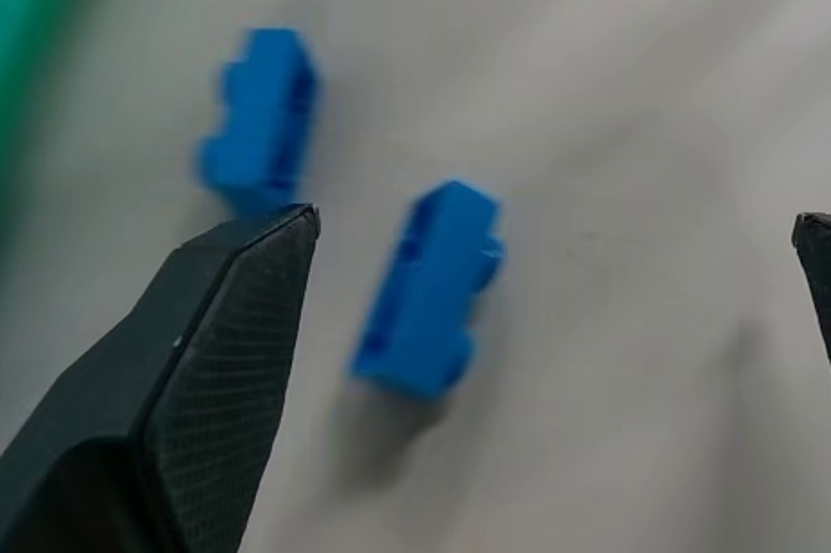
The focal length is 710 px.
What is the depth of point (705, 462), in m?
0.10
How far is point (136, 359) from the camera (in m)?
0.06
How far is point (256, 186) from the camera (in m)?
0.12
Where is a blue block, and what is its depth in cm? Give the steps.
Location: (413, 348)
Edges: (399, 389), (475, 189)
Size in the image = sqrt((475 - 399)**2 + (389 - 189)**2) = 214 px
True size ~ 3.4 cm
Depth = focal length * true size / size in the image = 710 * 3.4 / 214 = 11.3 cm
